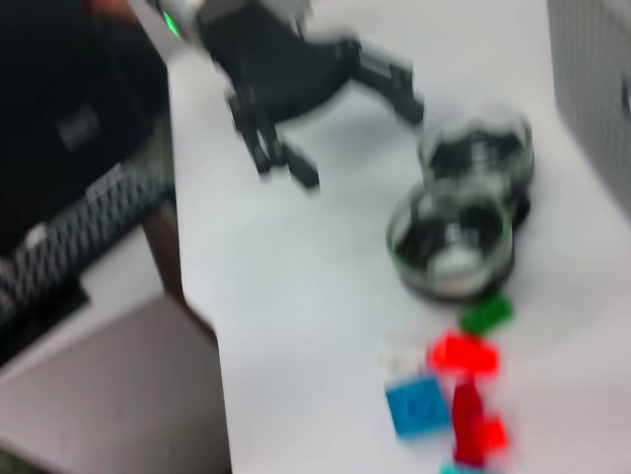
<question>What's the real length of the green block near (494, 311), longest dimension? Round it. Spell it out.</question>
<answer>Three centimetres.</answer>
